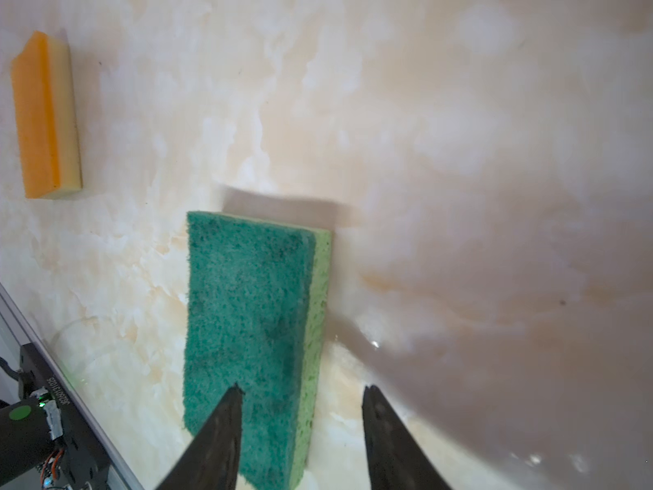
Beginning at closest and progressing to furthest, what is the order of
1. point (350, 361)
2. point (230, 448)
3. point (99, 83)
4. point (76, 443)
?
1. point (230, 448)
2. point (350, 361)
3. point (99, 83)
4. point (76, 443)

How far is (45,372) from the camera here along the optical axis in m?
0.275

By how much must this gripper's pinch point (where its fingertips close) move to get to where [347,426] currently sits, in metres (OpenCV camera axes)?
(0.019, 0.025, 0.030)

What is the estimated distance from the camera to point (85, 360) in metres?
0.241

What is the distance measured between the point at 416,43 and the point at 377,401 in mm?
113

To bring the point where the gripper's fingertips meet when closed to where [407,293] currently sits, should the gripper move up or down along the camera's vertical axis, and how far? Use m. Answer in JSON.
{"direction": "up", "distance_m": 0.033}

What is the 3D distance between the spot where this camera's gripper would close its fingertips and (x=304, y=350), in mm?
20

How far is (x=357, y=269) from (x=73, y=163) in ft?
0.845

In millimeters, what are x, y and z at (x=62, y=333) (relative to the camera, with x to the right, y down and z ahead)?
(-279, 88, 262)

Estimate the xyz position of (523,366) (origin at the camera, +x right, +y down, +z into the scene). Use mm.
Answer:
(63, 36, 95)

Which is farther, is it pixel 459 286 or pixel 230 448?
pixel 459 286

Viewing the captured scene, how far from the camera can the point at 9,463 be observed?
218mm

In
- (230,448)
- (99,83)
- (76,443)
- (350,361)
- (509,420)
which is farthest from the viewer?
(76,443)

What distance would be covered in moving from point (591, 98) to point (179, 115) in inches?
7.13

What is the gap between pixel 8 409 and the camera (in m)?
0.238

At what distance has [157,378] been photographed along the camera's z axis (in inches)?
7.42

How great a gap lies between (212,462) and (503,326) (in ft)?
0.309

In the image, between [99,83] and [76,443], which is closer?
[99,83]

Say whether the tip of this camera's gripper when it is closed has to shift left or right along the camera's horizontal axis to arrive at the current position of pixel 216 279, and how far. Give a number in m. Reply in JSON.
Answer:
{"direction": "left", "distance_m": 0.042}

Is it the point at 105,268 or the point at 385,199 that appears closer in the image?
the point at 385,199

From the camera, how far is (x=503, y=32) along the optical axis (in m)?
0.090

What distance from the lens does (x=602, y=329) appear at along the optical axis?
8.6 cm

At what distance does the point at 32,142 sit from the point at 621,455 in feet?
1.274

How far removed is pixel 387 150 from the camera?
10.8 cm

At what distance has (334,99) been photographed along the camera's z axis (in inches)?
4.54

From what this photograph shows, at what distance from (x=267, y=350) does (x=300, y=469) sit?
0.059m

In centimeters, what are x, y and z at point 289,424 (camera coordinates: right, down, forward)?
(-1.6, 7.0, 11.2)
